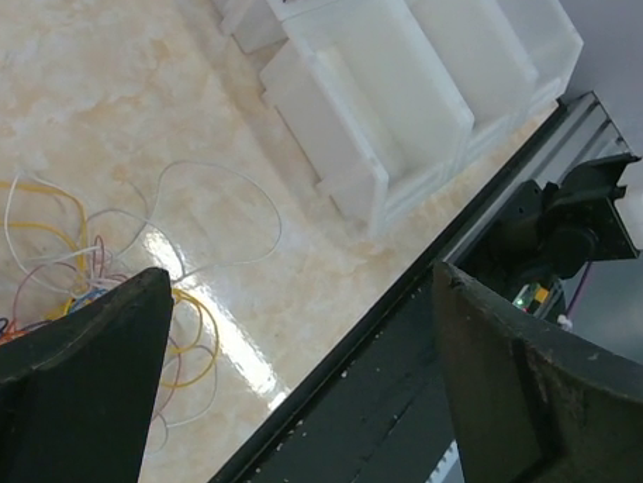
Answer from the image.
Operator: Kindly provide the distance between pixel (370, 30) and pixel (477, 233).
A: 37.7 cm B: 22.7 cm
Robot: B
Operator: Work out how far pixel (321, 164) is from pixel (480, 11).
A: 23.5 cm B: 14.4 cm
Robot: A
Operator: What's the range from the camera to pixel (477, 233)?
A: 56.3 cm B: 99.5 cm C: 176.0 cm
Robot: A
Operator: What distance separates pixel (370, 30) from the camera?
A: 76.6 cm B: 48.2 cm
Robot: B
